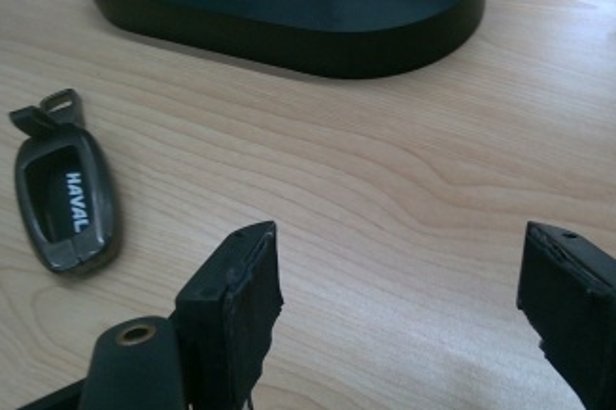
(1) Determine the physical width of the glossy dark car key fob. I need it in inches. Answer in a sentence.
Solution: It measures about 1.6 inches.
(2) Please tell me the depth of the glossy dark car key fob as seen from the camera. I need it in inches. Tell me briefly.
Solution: About 7.6 inches.
